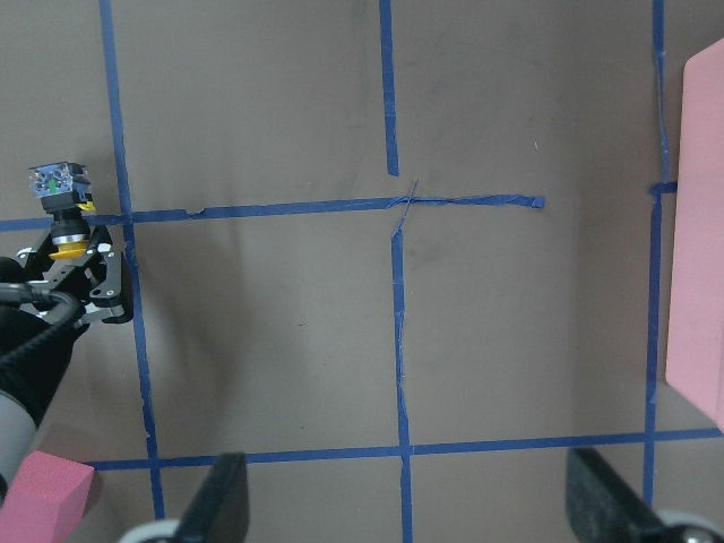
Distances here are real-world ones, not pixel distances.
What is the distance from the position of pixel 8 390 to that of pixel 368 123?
0.33m

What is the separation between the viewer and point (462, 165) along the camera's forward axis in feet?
1.52

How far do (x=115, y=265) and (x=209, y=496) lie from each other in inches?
13.07

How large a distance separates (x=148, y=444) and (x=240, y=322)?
0.15 m

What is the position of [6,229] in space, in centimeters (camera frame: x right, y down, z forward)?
(-32.1, -4.0, 47.0)

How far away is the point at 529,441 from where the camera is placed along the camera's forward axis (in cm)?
50.3

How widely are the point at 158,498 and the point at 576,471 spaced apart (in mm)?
482

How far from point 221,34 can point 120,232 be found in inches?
7.63

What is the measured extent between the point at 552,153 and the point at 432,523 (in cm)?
36.9

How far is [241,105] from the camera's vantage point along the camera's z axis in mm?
454

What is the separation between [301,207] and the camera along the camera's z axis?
46.7 centimetres

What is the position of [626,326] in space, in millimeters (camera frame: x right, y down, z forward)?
(243, 49, 486)

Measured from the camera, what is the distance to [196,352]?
0.49 meters

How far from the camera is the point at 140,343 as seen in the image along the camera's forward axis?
1.596ft

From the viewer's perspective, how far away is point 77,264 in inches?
15.58

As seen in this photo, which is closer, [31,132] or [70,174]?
[70,174]

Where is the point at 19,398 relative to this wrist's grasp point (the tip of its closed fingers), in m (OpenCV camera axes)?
(-0.210, 0.014, 0.141)

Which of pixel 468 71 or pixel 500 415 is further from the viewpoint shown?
pixel 500 415

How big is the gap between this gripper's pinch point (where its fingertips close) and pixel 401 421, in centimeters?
35.0

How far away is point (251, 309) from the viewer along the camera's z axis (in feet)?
1.58

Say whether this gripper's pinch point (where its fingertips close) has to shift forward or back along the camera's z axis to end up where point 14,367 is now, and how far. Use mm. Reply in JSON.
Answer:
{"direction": "forward", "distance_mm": 144}

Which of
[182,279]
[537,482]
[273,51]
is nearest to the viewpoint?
[273,51]

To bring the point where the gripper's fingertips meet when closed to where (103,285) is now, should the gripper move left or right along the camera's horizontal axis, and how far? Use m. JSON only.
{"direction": "left", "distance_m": 0.205}

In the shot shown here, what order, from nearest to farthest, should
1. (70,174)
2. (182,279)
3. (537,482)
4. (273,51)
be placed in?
(70,174) → (273,51) → (182,279) → (537,482)

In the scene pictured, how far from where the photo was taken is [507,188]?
465 mm

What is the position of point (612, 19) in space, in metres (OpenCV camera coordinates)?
(0.211, -0.215, 0.444)

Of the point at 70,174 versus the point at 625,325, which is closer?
the point at 70,174
